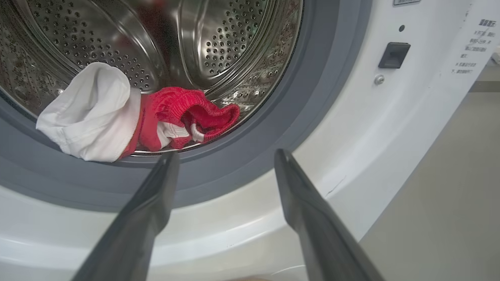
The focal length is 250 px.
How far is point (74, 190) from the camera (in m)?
0.23
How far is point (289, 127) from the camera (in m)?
0.22
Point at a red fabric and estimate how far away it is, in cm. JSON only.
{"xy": [178, 106], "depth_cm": 25.3}
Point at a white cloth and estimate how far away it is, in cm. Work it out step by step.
Position in the image: (88, 119)
Opposite edges: (65, 152), (128, 80)
Size in the image = sqrt((128 - 65)**2 + (152 - 80)**2) = 96 px
Actual size ~ 9.6 cm
Distance = focal length * actual size / size in the image = 250 * 9.6 / 96 = 25.0 cm
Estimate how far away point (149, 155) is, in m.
0.29
